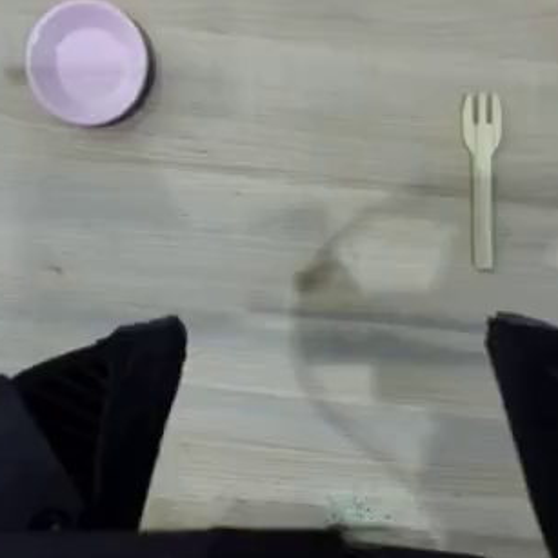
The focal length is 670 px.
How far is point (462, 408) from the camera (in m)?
0.451
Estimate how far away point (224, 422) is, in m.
0.458
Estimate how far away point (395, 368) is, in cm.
45.0
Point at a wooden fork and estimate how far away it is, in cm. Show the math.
Pixel: (480, 151)
Edge pixels: (479, 92), (492, 268)
Size in pixels = √((492 - 479)² + (268 - 92)²) = 176 px
True size ≈ 11.4 cm
Depth = focal length · true size / size in pixels = 670 · 11.4 / 176 = 43.4 cm
